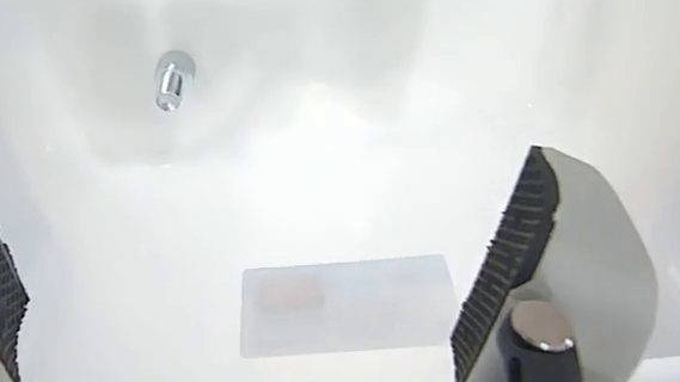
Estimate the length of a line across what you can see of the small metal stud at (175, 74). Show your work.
Real span ≈ 1.9 cm
Edge pixels: (175, 50), (175, 110)
Span in the image = 110 − 50 = 60 px
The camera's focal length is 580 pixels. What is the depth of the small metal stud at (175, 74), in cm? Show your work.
Distance = focal length × real span ÷ span in the image = 580 × 1.9 ÷ 60 = 18.4 cm
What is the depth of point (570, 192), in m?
0.100
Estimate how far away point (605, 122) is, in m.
0.207
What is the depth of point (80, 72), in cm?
18.8
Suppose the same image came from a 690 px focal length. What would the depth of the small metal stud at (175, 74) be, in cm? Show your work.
Distance = focal length × real span ÷ span in the image = 690 × 1.9 ÷ 60 = 21.9 cm
